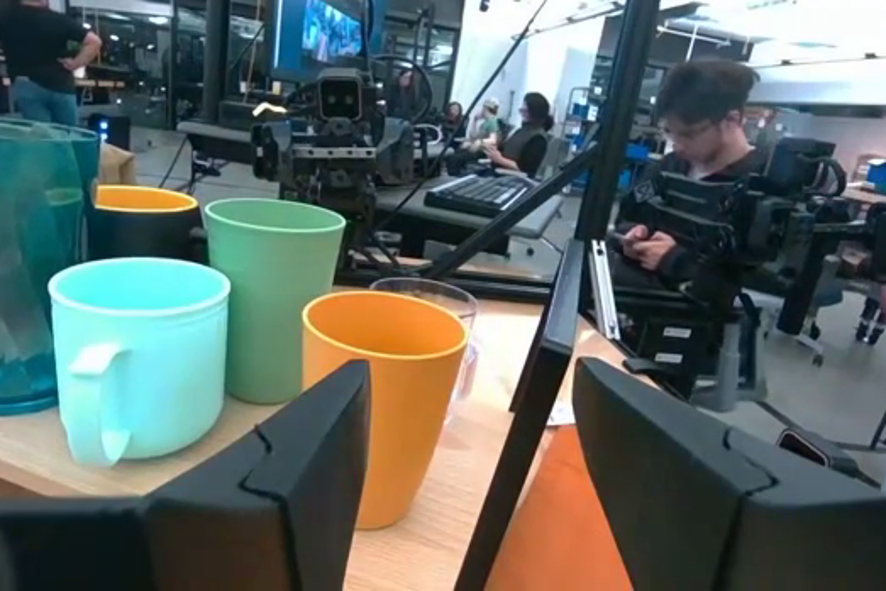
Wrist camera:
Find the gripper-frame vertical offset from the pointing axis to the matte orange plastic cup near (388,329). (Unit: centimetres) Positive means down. 6.6
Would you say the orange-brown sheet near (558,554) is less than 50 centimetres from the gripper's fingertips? Yep.
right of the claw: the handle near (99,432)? Nope.
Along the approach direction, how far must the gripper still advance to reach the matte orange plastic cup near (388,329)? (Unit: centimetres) 17.7
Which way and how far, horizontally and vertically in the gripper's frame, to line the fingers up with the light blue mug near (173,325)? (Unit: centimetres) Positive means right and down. (-13.5, 5.3)
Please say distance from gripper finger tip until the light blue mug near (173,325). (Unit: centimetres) 20.9
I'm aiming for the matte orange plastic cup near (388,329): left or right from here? left
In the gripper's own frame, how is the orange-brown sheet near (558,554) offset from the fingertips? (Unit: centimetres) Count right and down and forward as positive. (6.9, 20.5, 15.7)
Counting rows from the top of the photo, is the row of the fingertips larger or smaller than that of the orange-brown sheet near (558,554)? Smaller.
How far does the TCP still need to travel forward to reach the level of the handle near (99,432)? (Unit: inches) 4.9
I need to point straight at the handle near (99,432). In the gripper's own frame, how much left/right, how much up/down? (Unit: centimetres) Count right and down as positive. (-16.7, 9.8)
